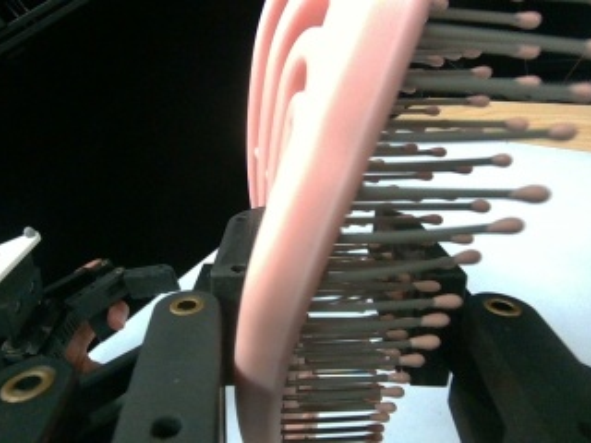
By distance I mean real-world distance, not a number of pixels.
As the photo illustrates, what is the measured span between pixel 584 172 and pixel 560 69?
114.2 centimetres

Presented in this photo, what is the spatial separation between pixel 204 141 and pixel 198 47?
0.766 ft

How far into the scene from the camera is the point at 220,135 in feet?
3.554

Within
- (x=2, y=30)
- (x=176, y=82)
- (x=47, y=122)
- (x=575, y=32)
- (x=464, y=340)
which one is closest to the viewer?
(x=464, y=340)

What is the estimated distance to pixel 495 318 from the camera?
71mm

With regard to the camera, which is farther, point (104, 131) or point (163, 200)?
point (163, 200)

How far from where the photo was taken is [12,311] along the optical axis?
0.232 metres

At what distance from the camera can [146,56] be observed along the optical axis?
0.940 m

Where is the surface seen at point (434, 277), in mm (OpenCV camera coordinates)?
(26, 10, 75)

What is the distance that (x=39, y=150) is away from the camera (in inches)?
34.77

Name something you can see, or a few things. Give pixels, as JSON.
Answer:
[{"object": "bristles", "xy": [442, 220]}]

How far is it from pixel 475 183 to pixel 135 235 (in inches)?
35.38

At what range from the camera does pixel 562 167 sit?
0.345 m

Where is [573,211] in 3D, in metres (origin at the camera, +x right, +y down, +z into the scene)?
(0.207, -0.008, 0.306)

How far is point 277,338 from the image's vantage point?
6.0 cm

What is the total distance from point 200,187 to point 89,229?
301 millimetres

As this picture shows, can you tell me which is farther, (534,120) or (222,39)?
(222,39)

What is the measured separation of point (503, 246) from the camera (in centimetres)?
31.0
